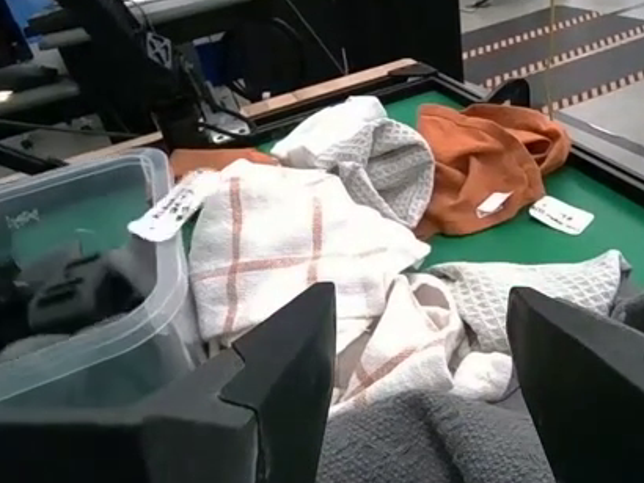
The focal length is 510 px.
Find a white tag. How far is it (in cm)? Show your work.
Location: (550, 212)
Opposite edges: (533, 204), (585, 226)
Apparent size = sqrt((585 - 533)^2 + (226 - 204)^2) = 56 px
Physical size ≈ 5.1 cm
Distance from the camera = focal length * physical size / apparent size = 510 * 5.1 / 56 = 46.4 cm
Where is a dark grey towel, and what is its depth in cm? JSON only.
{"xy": [428, 444], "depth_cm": 16.4}
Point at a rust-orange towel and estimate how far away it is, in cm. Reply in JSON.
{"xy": [498, 143], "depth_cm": 48.6}
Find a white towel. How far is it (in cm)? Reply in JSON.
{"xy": [347, 141], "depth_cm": 45.6}
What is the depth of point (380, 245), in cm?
33.6
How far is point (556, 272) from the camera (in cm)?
34.7
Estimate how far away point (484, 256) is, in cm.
43.6
